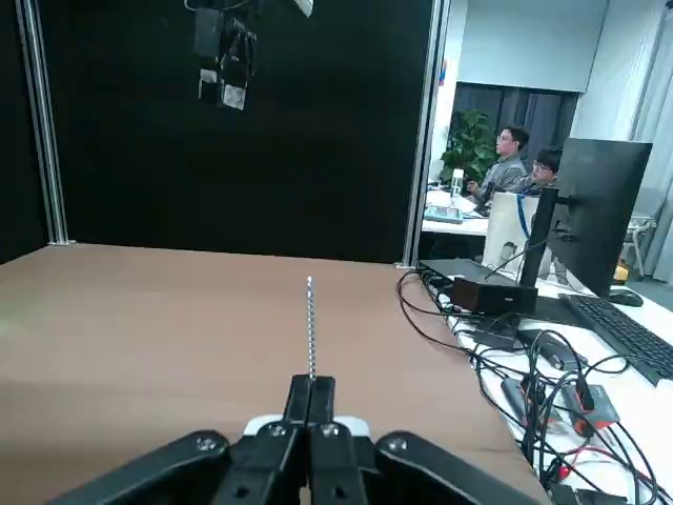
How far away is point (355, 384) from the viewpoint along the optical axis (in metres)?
0.71

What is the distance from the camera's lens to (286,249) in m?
1.34

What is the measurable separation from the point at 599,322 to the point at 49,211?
1612 mm

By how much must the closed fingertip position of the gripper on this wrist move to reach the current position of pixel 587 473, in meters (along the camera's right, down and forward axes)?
(0.349, 0.245, 0.395)

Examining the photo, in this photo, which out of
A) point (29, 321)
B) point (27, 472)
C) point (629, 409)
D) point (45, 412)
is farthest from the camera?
point (29, 321)

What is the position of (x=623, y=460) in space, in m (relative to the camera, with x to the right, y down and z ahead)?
(0.407, 0.295, 0.578)

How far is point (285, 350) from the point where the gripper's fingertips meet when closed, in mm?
664

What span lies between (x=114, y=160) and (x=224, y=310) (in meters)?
0.69

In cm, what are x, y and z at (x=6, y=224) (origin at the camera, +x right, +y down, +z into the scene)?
(-93.7, -8.4, 114.3)

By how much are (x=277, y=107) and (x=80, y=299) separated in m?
0.74

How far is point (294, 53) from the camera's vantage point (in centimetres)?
116.7

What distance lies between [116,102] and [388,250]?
3.125 feet

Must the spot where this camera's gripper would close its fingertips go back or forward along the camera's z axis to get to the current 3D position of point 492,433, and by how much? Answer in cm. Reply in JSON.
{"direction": "forward", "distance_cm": 46.0}

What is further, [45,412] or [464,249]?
[464,249]

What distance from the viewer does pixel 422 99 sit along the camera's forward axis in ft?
3.95

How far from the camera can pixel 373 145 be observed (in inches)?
48.97

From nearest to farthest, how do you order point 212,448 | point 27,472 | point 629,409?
point 212,448
point 27,472
point 629,409

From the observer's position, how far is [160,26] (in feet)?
3.78

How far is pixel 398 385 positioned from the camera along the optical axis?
716 millimetres

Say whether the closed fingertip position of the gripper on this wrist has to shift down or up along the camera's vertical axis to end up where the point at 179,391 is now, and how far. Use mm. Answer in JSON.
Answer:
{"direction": "down", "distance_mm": 168}

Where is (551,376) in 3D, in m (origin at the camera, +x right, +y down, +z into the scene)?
(0.410, 0.234, 0.777)

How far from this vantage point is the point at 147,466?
94 mm

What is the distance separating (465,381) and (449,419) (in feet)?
0.39

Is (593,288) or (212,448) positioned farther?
(593,288)

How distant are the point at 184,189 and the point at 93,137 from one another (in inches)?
12.30

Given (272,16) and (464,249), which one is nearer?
(272,16)

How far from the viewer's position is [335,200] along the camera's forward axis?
4.245 feet
